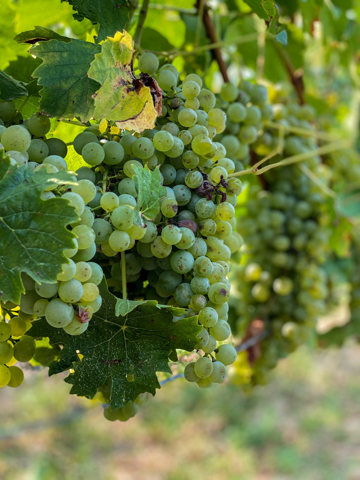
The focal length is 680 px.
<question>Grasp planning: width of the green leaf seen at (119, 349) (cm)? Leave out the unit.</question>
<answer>9</answer>
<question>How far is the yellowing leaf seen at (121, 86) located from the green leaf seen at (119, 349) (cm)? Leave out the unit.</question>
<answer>16</answer>
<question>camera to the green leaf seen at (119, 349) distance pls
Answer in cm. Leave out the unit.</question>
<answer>42</answer>
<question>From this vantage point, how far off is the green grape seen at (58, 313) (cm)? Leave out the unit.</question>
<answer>37</answer>
